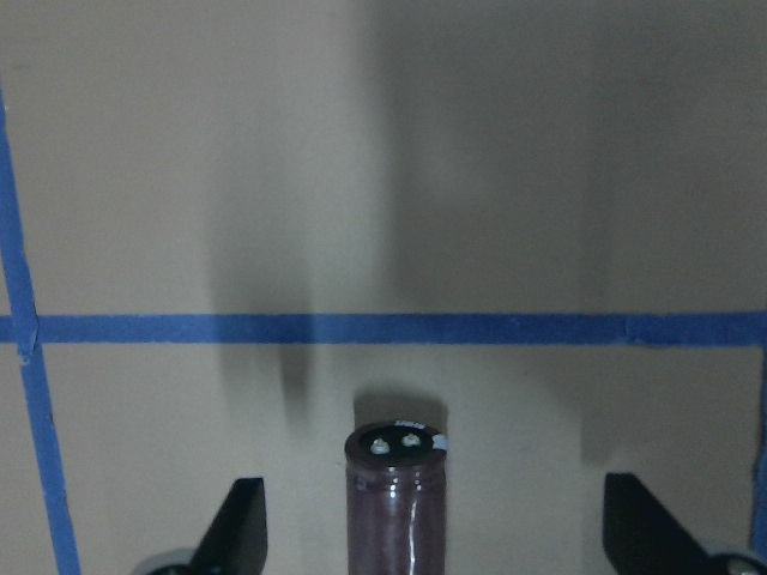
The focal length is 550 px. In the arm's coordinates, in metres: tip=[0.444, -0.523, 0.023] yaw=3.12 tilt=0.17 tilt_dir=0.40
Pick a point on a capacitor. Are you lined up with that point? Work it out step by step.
Capacitor: pixel (396, 458)
Spot straight below the gripper: (429, 488)
Offset right in the picture ≈ -0.008 m
Offset up in the picture ≈ 0.011 m
Picture right, in the arm's axes = (cos(yaw), sin(yaw)) = (cos(3.12), sin(3.12)) = (-1.000, 0.022)
Picture up, in the arm's axes = (-sin(yaw), cos(yaw)) = (-0.022, -1.000)
Move = offset right × picture right + offset up × picture up = -0.008 × (-1.000, 0.022) + 0.011 × (-0.022, -1.000) = (0.008, -0.011) m
New position = tip + move = (0.444, -0.523) + (0.008, -0.011) = (0.452, -0.534) m
Distance to move = √(0.008² + (-0.011)²) = 0.014 m
Lined up (within 0.02 m)? 0.014 < 0.02, so yes
